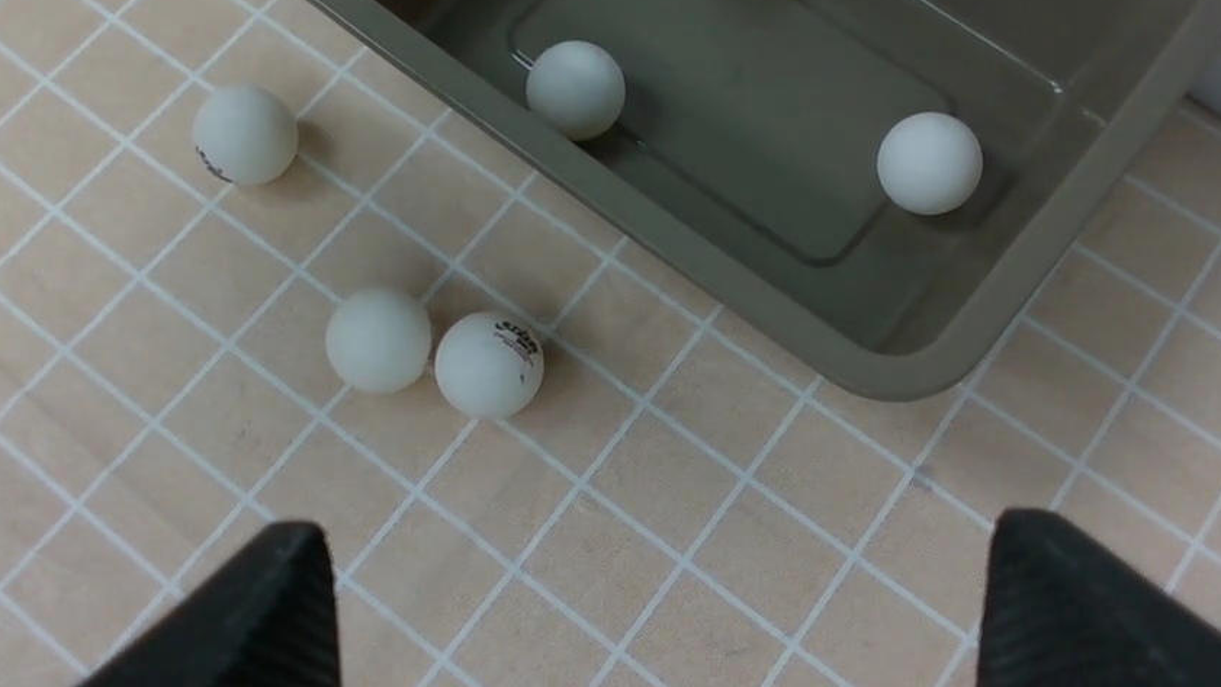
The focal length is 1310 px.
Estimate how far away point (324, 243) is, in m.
0.532
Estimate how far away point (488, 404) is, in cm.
47.6
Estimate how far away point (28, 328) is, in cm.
51.7
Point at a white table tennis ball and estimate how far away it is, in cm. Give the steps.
Location: (928, 148)
Endpoints: (893, 201), (967, 127)
Size in pixels = sqrt((967 - 893)**2 + (201 - 127)**2) = 105 px
Physical size ~ 4.0 cm
Distance = focal length * physical size / size in pixels = 1310 * 4.0 / 105 = 49.9 cm
